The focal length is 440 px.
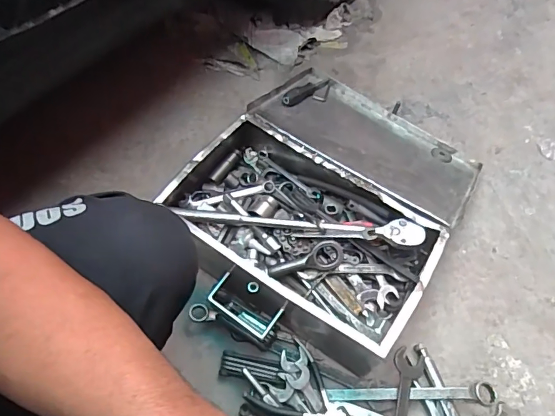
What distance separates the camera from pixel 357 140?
31.73 inches

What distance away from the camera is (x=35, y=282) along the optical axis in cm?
27.8

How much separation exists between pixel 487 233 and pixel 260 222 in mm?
429

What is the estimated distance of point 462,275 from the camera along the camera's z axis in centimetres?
76.9

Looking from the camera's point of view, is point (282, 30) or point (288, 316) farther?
point (282, 30)

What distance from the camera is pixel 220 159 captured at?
0.83 m

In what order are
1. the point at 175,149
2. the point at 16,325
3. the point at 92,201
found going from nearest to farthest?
the point at 16,325
the point at 92,201
the point at 175,149

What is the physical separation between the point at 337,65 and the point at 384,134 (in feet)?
0.82

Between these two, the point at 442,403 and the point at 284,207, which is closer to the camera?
the point at 442,403

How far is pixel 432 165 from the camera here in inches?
33.42

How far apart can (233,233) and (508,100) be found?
0.73 meters

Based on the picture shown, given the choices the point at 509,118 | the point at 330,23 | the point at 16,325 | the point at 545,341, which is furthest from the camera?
the point at 330,23

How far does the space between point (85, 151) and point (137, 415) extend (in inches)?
28.48

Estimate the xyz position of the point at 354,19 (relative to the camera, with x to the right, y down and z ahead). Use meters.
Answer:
(0.196, -0.479, 1.125)

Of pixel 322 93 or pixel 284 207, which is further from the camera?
pixel 322 93

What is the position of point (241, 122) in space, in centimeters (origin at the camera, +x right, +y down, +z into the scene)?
(-6.3, -15.0, 78.1)

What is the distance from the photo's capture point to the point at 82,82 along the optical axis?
69.1cm

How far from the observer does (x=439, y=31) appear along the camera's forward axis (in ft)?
3.62

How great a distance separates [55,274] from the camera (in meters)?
0.29

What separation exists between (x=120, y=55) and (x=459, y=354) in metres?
0.71

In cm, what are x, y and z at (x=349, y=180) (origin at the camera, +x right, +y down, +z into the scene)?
(11.9, -4.5, 73.6)

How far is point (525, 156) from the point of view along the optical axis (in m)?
0.93

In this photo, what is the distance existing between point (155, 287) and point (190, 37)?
2.795 ft
